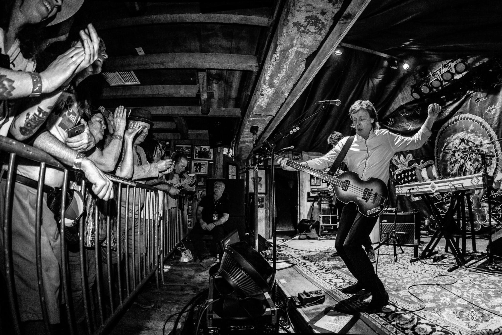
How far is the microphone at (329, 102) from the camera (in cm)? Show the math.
Opposite edges: (318, 101), (340, 104)
Actual size across the line of sight ≈ 23.7 cm
Apparent size = √((340 − 318)² + (104 − 101)²) = 22 px
Focal length ≈ 210 px
Distance = focal length × actual size ÷ apparent size = 210 × 23.7 ÷ 22 = 226.2 cm
